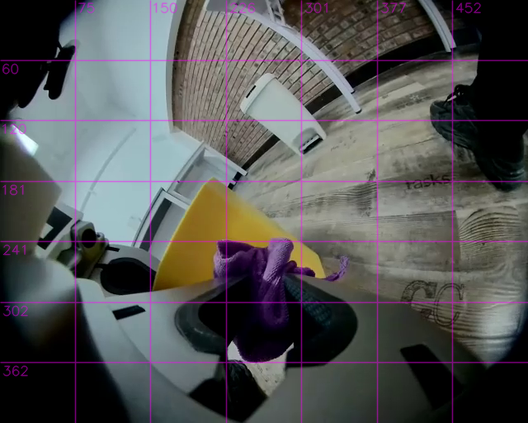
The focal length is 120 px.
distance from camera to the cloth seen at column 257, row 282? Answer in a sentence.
It's 9.8 cm away.
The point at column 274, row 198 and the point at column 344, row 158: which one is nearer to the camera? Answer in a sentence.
The point at column 344, row 158 is nearer the lens.
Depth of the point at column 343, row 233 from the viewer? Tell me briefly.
Estimated at 26.6 cm.
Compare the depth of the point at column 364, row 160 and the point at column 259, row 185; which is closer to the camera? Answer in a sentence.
The point at column 364, row 160 sits closer.
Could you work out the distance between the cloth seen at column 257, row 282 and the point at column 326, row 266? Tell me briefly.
Around 22.7 cm.
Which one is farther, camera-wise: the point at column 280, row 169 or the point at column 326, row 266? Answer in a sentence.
The point at column 280, row 169 is further.
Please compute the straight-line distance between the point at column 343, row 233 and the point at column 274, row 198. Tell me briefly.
roughly 41.8 cm
